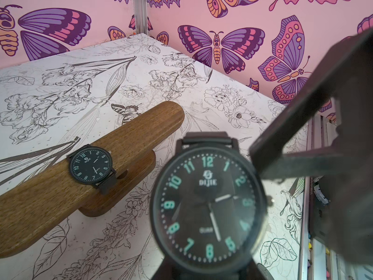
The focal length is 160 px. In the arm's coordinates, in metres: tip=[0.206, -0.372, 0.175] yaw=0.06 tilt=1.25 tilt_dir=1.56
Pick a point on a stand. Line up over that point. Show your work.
Stand: pixel (138, 128)
Going straight down, the gripper lands at: (182, 267)
Gap right in the picture: about -0.090 m
Gap up in the picture: about 0.140 m
Picture right, in the arm's axes = (cos(yaw), sin(yaw)) = (cos(0.06), sin(0.06)) = (0.998, 0.060)
Picture up, in the arm's axes = (-sin(yaw), cos(yaw)) = (-0.060, 0.998)
Move = gap right * picture right + gap up * picture up = -0.090 * (0.998, 0.060) + 0.140 * (-0.060, 0.998) = (-0.098, 0.134) m
New position = tip + move = (0.206, -0.372) + (-0.098, 0.134) = (0.108, -0.238) m
Length of the move = sqrt((-0.098)^2 + 0.134^2) = 0.166 m
Already lined up (within 0.02 m)? 0.166 >= 0.02, so no
